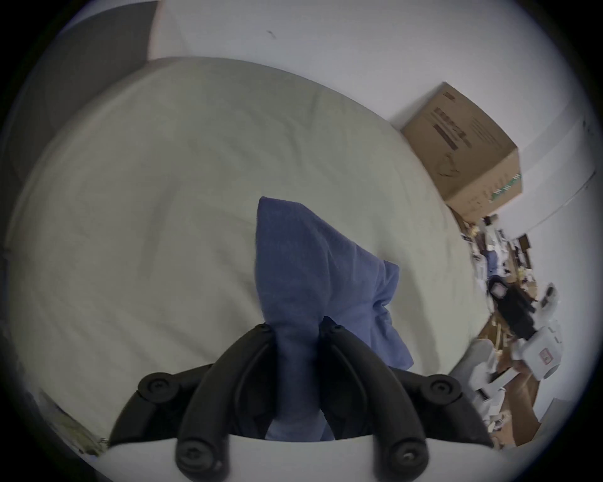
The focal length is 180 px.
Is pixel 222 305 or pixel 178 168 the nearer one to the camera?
pixel 222 305

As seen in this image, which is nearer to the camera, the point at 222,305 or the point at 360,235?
the point at 222,305

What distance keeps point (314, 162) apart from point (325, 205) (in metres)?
0.099

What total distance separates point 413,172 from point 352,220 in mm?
510

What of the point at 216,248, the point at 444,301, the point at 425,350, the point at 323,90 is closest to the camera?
the point at 216,248

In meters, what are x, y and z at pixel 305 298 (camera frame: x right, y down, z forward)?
(0.002, 0.035, 0.106)

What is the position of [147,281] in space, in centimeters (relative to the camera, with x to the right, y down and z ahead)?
(-15.8, 4.0, 13.5)

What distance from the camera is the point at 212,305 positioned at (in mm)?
156

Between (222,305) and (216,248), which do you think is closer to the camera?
(222,305)

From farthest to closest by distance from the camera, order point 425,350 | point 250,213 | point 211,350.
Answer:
point 425,350 > point 250,213 > point 211,350

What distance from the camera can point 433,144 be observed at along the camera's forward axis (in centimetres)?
69.6

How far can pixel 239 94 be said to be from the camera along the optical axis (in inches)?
13.06

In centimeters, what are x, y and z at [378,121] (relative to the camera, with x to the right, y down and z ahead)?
(39.1, -61.3, 72.2)

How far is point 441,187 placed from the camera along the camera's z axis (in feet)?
2.213

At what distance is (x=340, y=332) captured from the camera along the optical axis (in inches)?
3.29

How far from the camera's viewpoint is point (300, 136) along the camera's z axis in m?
0.334

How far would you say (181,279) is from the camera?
153 mm

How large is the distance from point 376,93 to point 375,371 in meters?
1.150

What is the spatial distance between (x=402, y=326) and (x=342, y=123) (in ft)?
1.843

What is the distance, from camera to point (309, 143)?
13.18 inches

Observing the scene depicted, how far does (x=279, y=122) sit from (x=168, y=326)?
1.323 feet

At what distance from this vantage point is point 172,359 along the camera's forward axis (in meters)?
0.116

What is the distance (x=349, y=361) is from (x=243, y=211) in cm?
19.7
